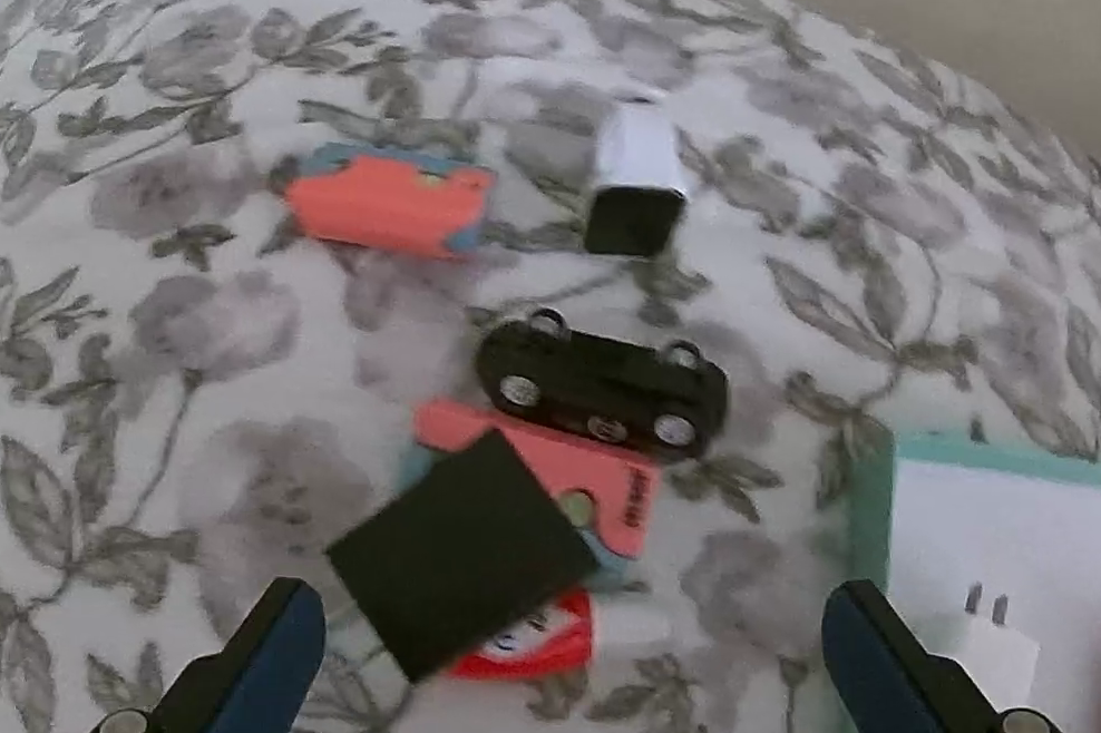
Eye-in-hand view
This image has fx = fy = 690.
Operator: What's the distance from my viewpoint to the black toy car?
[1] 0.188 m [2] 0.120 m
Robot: [1]
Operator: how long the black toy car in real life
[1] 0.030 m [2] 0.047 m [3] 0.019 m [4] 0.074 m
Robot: [4]
